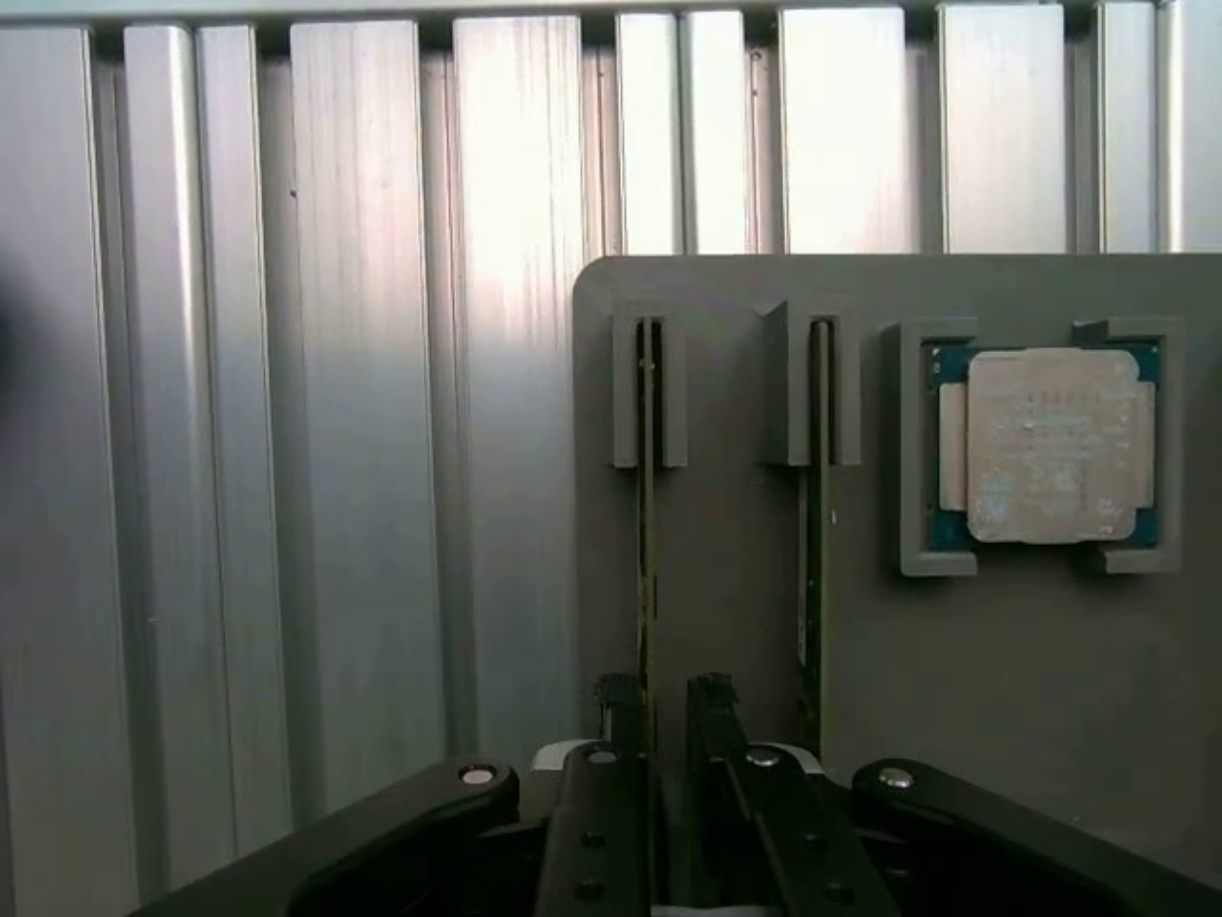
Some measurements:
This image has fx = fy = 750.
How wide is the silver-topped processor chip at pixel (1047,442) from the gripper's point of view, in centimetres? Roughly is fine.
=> 5 centimetres
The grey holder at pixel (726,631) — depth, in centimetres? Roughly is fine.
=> 18 centimetres
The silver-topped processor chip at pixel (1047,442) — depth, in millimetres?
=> 166 millimetres
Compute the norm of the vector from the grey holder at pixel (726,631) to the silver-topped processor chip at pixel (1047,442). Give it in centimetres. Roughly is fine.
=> 8 centimetres
